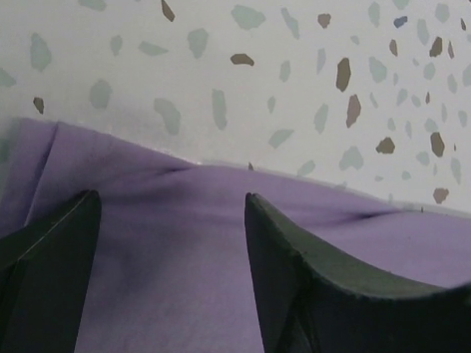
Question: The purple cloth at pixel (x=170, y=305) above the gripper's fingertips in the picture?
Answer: no

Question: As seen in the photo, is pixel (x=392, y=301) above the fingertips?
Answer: no

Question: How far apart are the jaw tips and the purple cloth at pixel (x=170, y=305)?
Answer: 56 millimetres

